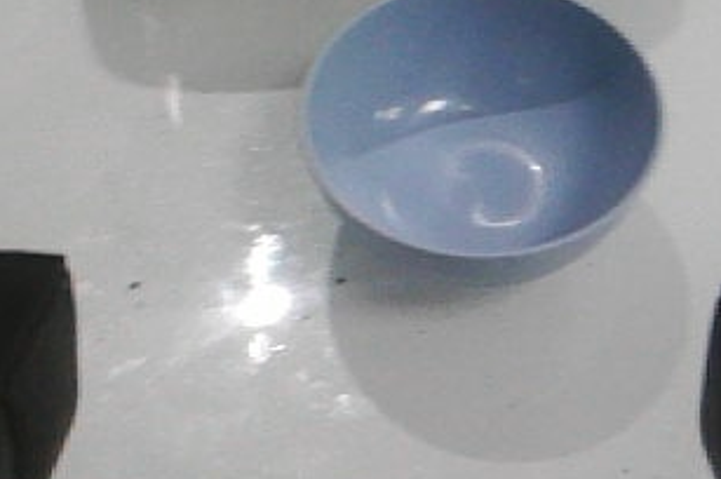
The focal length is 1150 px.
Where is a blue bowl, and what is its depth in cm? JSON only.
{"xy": [480, 113], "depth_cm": 48.0}
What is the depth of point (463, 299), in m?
0.433
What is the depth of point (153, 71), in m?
0.512
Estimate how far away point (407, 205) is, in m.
0.452
